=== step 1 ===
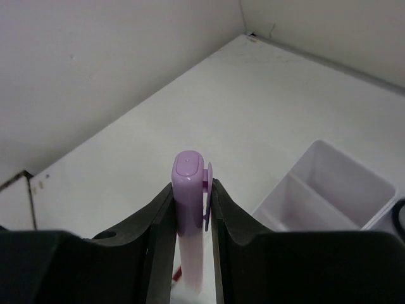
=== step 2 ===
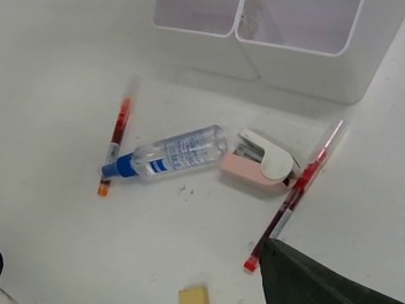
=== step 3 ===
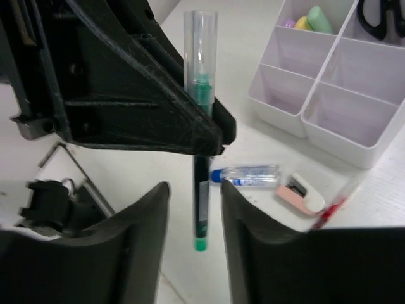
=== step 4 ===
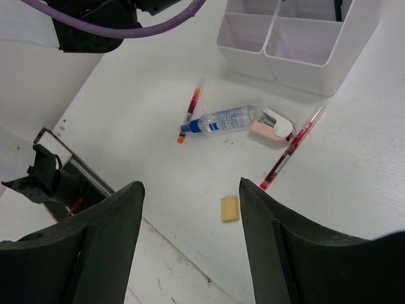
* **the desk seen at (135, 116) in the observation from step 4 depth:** 580 mm.
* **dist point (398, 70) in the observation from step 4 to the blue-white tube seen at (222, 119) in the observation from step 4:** 240 mm.
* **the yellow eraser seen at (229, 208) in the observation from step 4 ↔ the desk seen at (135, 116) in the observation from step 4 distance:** 319 mm.
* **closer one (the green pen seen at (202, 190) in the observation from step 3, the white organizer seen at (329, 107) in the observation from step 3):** The green pen.
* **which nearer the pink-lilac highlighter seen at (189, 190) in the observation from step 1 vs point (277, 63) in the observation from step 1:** The pink-lilac highlighter seen at (189, 190) in the observation from step 1.
